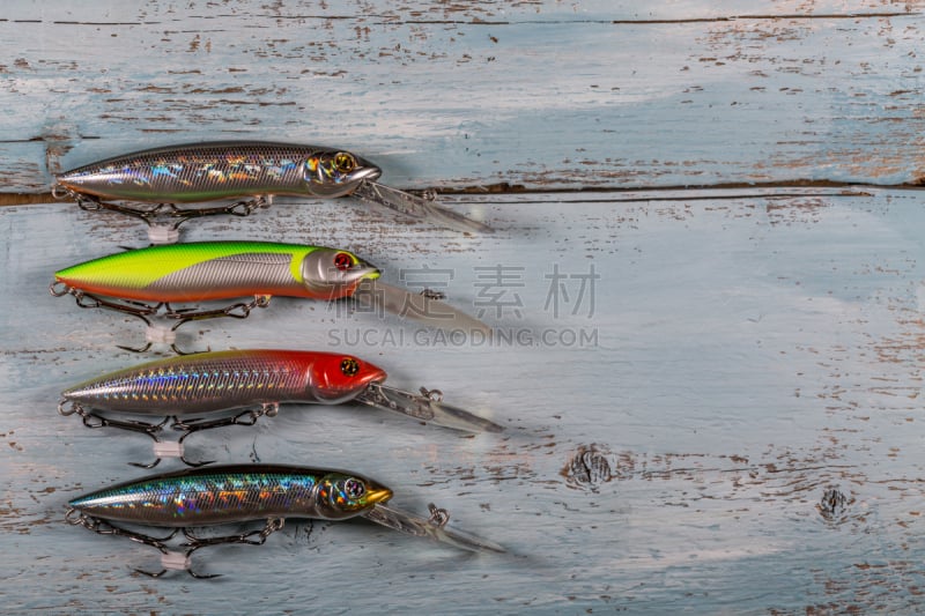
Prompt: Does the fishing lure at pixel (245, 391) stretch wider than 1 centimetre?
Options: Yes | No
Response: Yes

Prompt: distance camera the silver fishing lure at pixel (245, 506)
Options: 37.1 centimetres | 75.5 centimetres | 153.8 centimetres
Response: 37.1 centimetres

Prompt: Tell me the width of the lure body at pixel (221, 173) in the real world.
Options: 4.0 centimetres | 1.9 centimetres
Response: 1.9 centimetres

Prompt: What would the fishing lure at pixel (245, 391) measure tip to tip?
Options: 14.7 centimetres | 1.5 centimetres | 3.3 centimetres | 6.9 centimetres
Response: 14.7 centimetres

